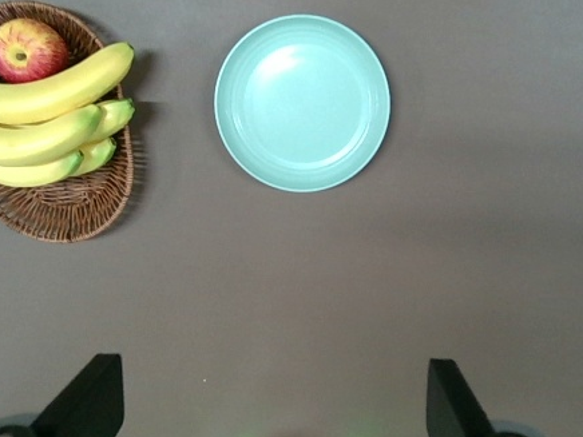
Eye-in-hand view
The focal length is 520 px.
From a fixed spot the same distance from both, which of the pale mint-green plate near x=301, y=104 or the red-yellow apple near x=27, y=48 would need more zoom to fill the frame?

The red-yellow apple.

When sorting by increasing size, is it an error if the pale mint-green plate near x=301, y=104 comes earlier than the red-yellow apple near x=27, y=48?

Yes.

